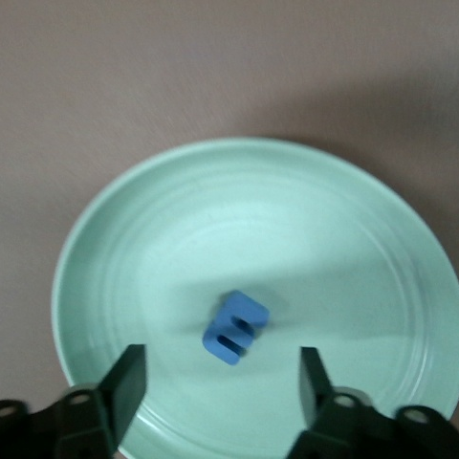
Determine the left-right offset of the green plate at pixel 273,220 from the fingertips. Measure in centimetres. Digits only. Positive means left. -2.4
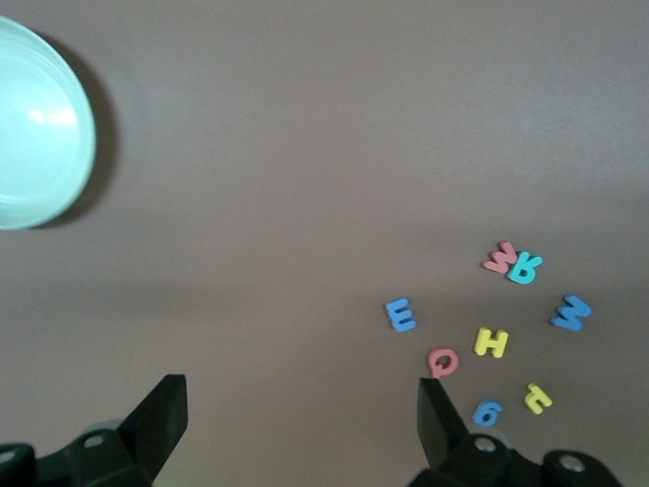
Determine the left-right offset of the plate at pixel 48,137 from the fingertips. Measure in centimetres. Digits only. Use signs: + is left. 27.3
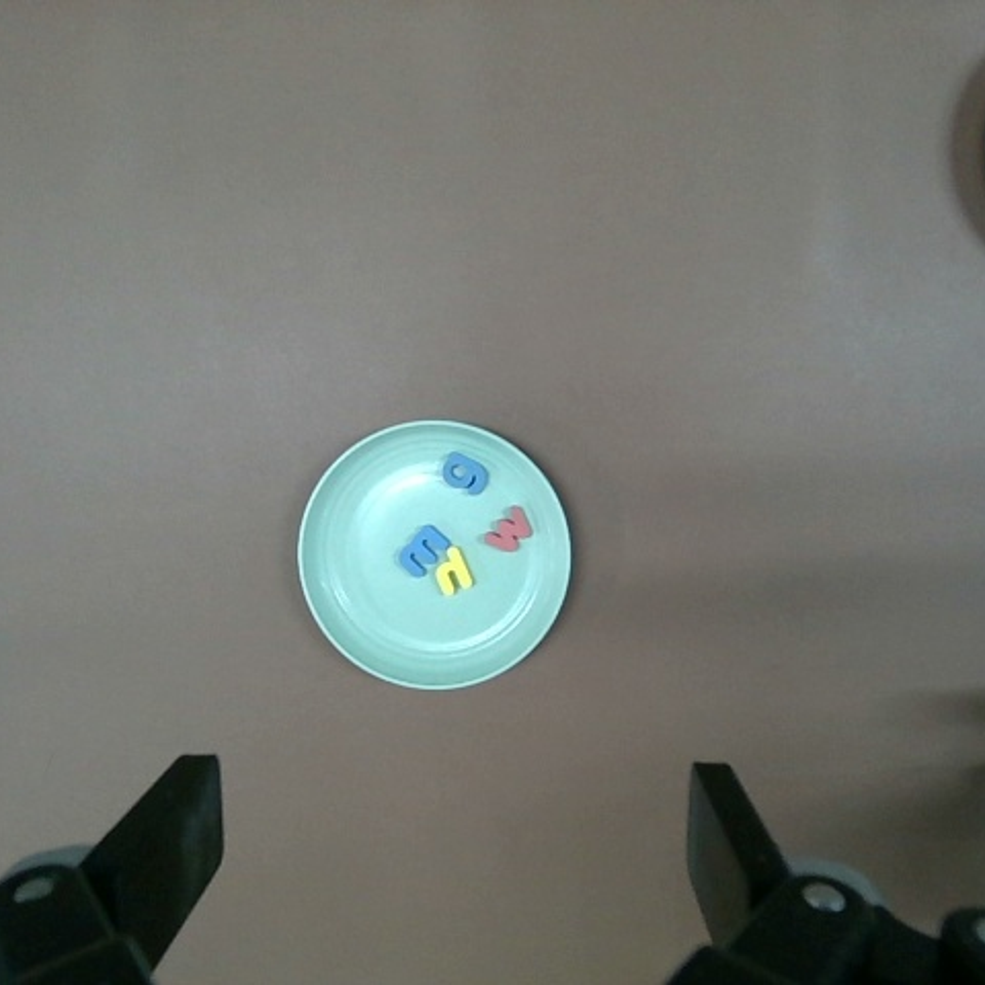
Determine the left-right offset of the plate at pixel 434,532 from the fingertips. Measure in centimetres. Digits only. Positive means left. 4.5
